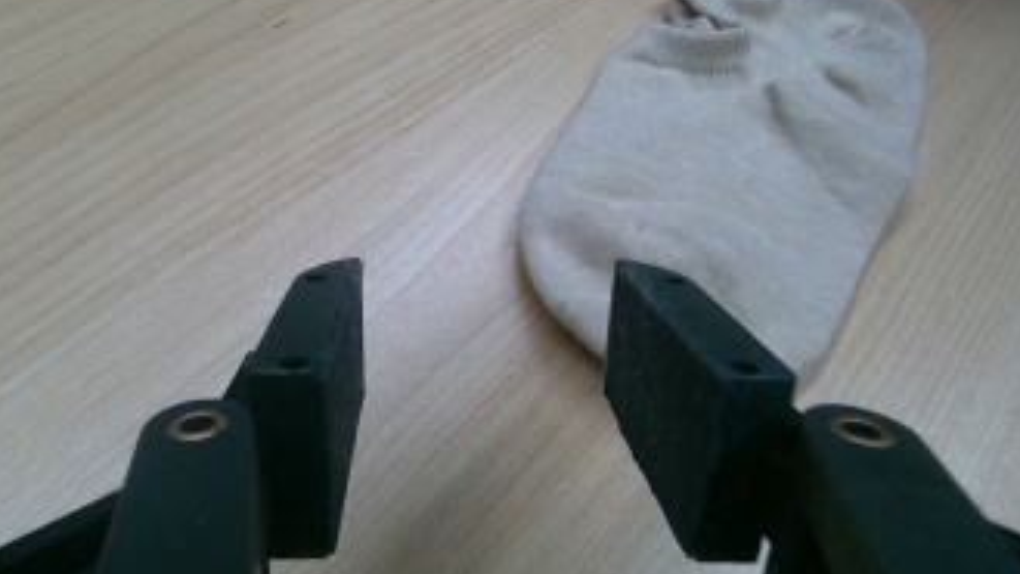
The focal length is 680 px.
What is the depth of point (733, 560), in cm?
7.7
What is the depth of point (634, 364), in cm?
9.4
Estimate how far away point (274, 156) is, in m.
0.183
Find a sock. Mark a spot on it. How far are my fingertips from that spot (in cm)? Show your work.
Where the fingertips would meet: at (479, 321), depth ≈ 11.4 cm
Sock: at (723, 172), depth ≈ 18.2 cm
Forward = object depth - fingertip depth = 18.2 - 11.4 = 6.8 cm
Right of the fingertips ≈ 7.2 cm
Down from the fingertips ≈ -3.6 cm
Straight-line distance = √(forward² + right² + down²) = √(6.8² + 7.2² + (-3.6)²) = 10.5 cm
